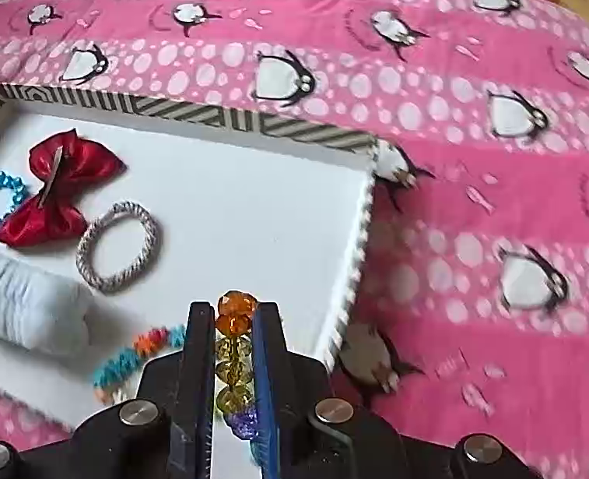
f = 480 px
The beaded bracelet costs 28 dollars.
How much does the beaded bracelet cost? 28 dollars
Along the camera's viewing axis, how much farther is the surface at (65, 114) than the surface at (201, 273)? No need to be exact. 7 cm
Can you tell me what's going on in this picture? A black gripper holds a string of colourful beads over a white tray of hair accessories and other small items, set on pink penguin-print fabric.
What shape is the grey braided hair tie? A round ring
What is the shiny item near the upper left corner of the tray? A red bow hair clip
